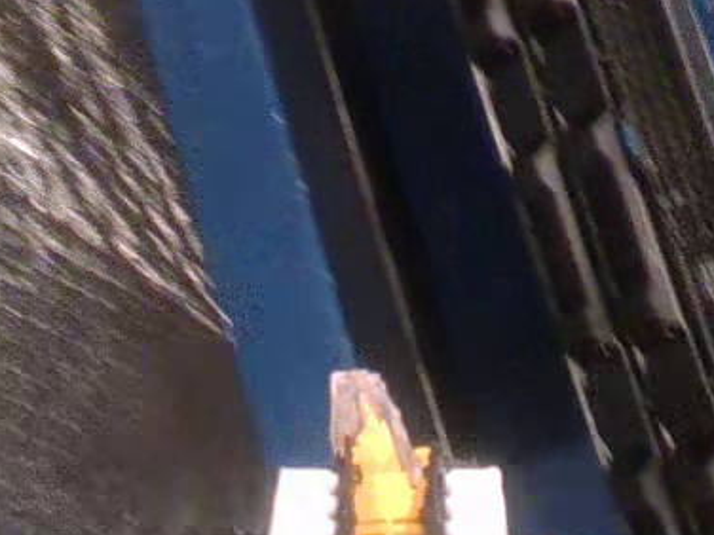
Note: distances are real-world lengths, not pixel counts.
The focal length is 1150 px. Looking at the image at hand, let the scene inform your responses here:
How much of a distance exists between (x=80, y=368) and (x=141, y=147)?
88mm

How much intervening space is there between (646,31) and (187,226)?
189 mm

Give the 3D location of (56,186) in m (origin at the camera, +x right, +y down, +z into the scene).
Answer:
(-0.107, -0.029, 0.416)

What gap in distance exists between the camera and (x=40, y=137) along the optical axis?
0.42 meters

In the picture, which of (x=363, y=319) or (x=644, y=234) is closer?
(x=644, y=234)

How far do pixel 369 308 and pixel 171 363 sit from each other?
0.10 m

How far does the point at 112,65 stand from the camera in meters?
0.44

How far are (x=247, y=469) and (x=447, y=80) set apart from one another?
0.730ft

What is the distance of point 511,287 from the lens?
0.54 metres

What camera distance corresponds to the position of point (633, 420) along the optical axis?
370 mm

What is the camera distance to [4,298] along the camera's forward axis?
39.8cm

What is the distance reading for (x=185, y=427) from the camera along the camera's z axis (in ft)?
1.38

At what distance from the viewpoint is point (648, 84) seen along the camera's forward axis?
1.139 feet

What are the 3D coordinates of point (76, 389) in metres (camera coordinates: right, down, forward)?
(-0.096, 0.042, 0.403)

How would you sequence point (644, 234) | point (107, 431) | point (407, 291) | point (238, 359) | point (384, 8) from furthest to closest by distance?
point (384, 8) > point (407, 291) > point (238, 359) > point (107, 431) > point (644, 234)

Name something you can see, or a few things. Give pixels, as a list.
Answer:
- clear plug [361, 418]
- cable [380, 526]

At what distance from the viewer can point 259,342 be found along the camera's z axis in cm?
47.5

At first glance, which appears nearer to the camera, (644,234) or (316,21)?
(644,234)
